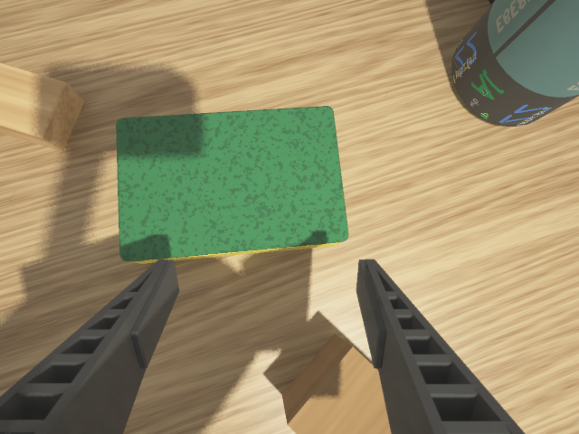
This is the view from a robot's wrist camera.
Q: How much further along its pointing direction must the tool tip go to reach the level of the sponge at pixel (228, 183)?
A: 55 millimetres.
Q: how much do i slide the jaws over and up or down so they're lined up on the block at pixel (336, 394)
A: 28 millimetres to the right, 53 millimetres down.
Q: Operator question: is the sponge at pixel (228, 183) on the right of the gripper? (Y/N)
A: N.
Q: How far ahead of the fingertips is the surface at (188, 123), measured along the gripper's pointing direction?
A: 71 millimetres.
Q: How far forward along the approach axis does the surface at (500, 297) sit relative to the gripper's fingertips?
A: 52 millimetres.
Q: In the wrist cam, what up/down offset separates the end effector's pointing axis from the sponge at pixel (228, 183)?
A: 14 millimetres up.
